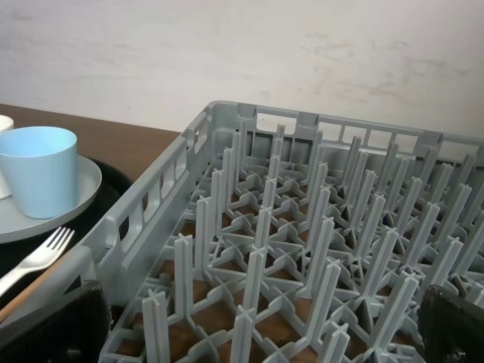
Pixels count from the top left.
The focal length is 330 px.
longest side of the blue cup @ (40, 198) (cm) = 10
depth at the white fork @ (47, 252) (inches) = 13
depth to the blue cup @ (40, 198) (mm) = 347
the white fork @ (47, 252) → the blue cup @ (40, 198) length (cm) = 6
